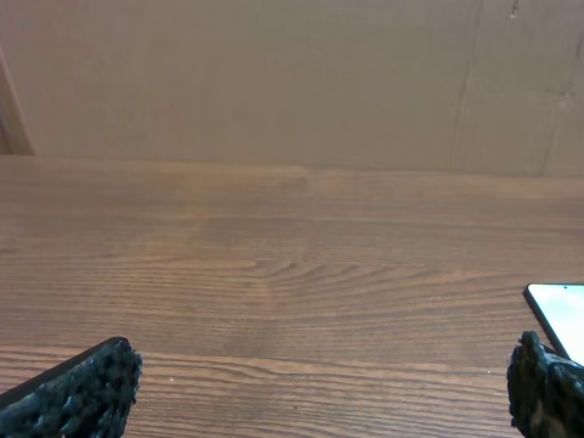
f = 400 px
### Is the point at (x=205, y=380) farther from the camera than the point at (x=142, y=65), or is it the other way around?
the point at (x=142, y=65)

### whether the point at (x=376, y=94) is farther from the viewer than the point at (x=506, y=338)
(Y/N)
Y

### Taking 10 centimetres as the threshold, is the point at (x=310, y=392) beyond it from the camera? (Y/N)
Y

